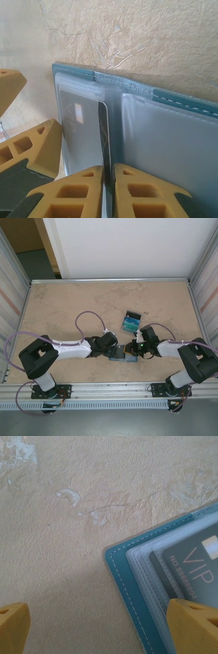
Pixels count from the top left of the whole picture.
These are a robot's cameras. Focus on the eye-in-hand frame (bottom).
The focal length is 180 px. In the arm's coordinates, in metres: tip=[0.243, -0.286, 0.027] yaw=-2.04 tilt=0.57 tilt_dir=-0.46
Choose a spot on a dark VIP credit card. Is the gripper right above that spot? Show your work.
Dark VIP credit card: at (213, 565)
Going straight down, the gripper lands at: (97, 603)
Error right in the picture ≈ 0.061 m
Error up in the picture ≈ 0.022 m
Picture right, in the arm's axes = (cos(yaw), sin(yaw)) = (cos(-2.04), sin(-2.04)) = (-0.452, -0.892)
Picture up, in the arm's axes = (-sin(yaw), cos(yaw)) = (0.892, -0.452)
Move = error right × picture right + error up × picture up = 0.061 × (-0.452, -0.892) + 0.022 × (0.892, -0.452) = (-0.008, -0.064) m
Goal = tip + move = (0.243, -0.286) + (-0.008, -0.064) = (0.235, -0.350) m
Length of the move = √((-0.008)² + (-0.064)²) = 0.064 m
Lined up (within 0.02 m)? 0.064 ≥ 0.02, so no
